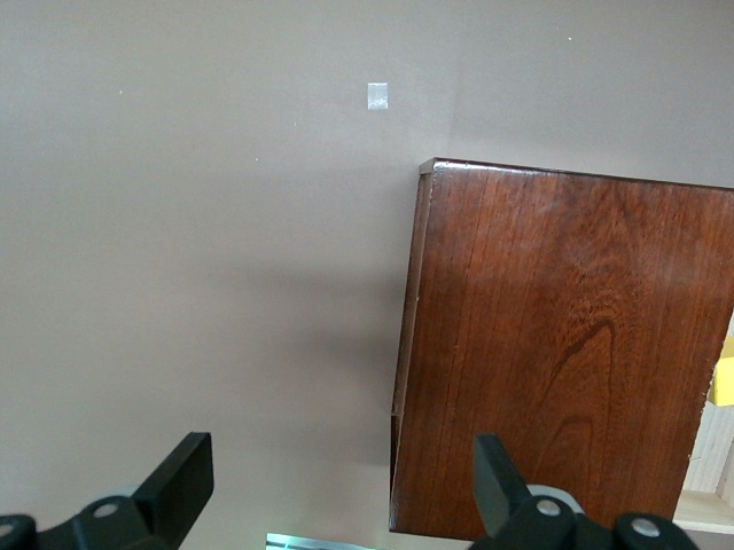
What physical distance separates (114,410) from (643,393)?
0.668m

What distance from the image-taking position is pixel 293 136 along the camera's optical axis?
1.792ft

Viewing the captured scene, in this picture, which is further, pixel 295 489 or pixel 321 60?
pixel 295 489

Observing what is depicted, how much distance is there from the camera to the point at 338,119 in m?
0.539

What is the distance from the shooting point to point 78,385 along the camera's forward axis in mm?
634

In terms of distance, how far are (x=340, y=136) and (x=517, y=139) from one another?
21.5 centimetres

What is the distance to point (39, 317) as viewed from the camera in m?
0.614

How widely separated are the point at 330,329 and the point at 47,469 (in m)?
0.494

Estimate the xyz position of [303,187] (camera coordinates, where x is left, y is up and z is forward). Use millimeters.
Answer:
(85, 117, 559)

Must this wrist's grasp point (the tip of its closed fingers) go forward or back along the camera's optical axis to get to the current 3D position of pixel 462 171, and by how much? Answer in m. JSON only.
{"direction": "forward", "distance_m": 0.179}

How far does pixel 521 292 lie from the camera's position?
362mm

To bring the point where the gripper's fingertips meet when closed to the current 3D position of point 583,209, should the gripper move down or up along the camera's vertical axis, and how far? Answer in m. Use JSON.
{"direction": "up", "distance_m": 0.118}

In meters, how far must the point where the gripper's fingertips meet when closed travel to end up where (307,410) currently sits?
0.484

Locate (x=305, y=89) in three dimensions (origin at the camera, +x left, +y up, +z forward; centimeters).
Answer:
(7.8, 22.9, 53.3)

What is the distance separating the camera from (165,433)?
645 mm

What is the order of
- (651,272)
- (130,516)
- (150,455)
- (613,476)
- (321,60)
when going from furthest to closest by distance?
(150,455)
(321,60)
(613,476)
(651,272)
(130,516)

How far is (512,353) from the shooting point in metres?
0.374

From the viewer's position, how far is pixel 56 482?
0.672 meters

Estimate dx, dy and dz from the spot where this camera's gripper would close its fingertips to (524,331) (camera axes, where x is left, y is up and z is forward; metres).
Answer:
(-0.138, 0.019, 0.204)

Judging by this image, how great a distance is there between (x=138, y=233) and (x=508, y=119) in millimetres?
492

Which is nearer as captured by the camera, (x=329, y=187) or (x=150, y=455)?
(x=329, y=187)

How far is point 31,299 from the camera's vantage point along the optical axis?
0.609m

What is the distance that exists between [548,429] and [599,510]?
98 millimetres

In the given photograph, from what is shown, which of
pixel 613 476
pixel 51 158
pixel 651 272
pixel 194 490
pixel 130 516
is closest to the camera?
pixel 130 516

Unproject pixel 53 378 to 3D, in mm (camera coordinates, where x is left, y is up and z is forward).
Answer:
(457, -142, 634)

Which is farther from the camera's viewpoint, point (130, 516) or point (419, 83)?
point (419, 83)

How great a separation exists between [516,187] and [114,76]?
0.503 m
